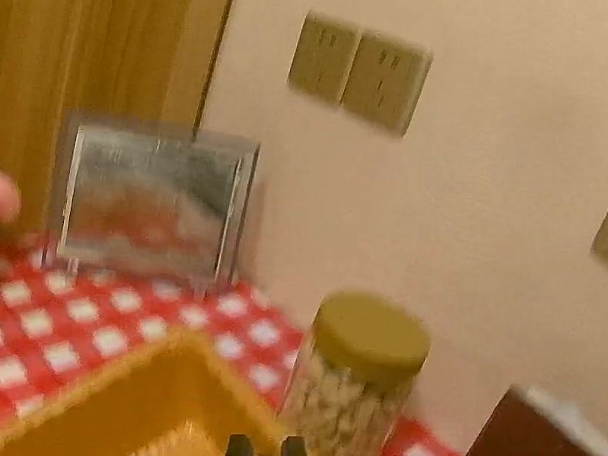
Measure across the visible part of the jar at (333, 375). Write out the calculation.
True size ≈ 9.2 cm
Opposite edges: (296, 359), (404, 406)
Size in pixels = sqrt((404 - 296)^2 + (406 - 359)^2) = 118 px
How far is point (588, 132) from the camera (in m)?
0.383
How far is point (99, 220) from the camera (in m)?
0.591
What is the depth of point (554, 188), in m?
0.416
